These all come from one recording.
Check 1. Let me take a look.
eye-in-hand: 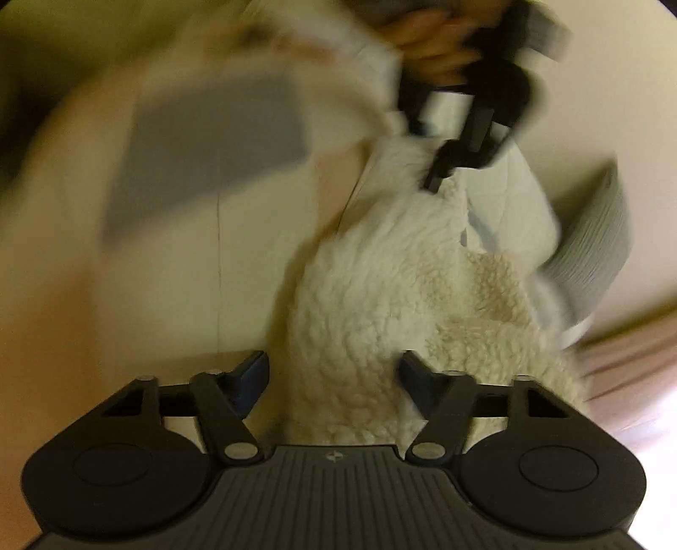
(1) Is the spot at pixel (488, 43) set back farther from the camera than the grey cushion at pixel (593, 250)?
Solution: no
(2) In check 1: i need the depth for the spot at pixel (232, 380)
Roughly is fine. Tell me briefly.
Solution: Looks like 4 inches.
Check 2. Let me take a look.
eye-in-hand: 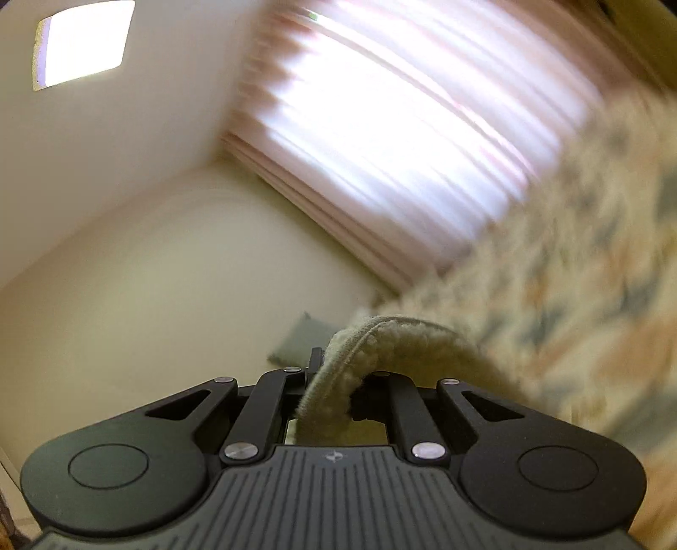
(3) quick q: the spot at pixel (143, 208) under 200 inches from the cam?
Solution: yes
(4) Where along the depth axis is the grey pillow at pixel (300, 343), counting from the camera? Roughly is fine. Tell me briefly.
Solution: Estimated at 74 inches.
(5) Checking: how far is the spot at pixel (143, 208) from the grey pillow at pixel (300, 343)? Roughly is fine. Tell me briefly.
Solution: Close to 62 inches.
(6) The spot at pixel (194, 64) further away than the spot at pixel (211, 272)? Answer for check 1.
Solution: yes
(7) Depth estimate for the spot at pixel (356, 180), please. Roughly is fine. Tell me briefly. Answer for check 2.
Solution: Around 90 inches.
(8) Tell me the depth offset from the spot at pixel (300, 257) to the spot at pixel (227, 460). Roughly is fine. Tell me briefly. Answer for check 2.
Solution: My estimate is -94 inches.
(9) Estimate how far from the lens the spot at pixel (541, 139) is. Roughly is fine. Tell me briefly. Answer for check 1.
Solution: Its depth is about 24 inches.
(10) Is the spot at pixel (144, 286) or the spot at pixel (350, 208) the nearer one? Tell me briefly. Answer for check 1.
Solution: The spot at pixel (144, 286) is closer.
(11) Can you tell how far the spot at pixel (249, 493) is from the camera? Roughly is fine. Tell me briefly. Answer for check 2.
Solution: About 2 inches from the camera.
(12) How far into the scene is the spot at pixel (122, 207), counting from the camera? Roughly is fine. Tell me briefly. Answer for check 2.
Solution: Roughly 77 inches from the viewpoint.
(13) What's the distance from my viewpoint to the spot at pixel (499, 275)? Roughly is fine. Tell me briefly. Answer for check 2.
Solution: The depth is 42 inches.
